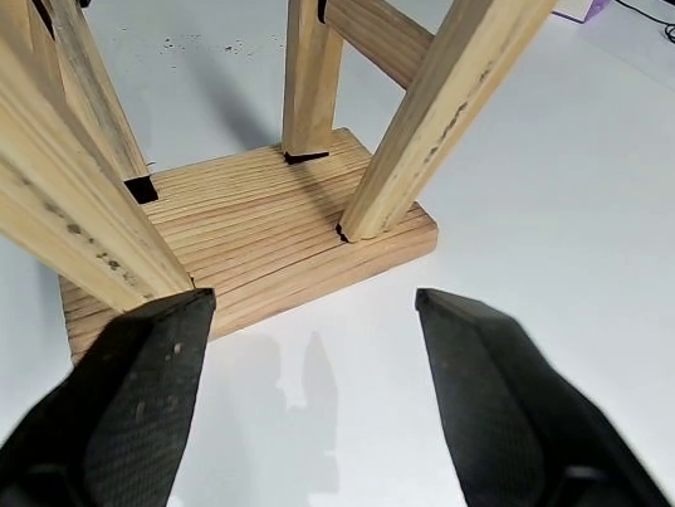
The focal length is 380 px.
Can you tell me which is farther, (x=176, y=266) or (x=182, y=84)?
(x=182, y=84)

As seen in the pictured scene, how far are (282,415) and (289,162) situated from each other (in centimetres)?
17.2

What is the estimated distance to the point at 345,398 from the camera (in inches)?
7.78

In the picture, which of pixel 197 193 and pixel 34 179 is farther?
pixel 197 193

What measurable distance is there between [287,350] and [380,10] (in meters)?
0.18

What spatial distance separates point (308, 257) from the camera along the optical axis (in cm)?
22.2

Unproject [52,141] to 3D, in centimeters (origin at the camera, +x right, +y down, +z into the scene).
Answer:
(-7.0, -2.8, 9.5)

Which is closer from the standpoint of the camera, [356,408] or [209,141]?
[356,408]

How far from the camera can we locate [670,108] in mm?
425

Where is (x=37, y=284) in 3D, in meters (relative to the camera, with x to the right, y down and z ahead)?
(-0.179, 0.019, 0.224)

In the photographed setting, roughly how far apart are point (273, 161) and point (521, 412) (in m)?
0.25

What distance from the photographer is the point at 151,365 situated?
6.7 centimetres

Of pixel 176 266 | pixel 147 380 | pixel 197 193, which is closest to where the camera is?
pixel 147 380

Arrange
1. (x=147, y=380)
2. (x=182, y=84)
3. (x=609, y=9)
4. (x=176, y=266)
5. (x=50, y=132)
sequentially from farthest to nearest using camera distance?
(x=609, y=9) → (x=182, y=84) → (x=176, y=266) → (x=50, y=132) → (x=147, y=380)

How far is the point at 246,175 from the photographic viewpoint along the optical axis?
265 millimetres

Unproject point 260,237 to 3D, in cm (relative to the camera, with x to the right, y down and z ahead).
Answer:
(-4.6, -1.0, 23.0)

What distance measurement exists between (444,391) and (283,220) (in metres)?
0.17

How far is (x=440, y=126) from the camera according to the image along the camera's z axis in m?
0.17

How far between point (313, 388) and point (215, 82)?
1.050 feet

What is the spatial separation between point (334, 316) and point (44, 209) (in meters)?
0.16

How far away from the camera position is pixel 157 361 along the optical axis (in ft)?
0.23

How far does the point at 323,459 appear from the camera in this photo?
17.8 cm

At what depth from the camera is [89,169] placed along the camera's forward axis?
0.11 m
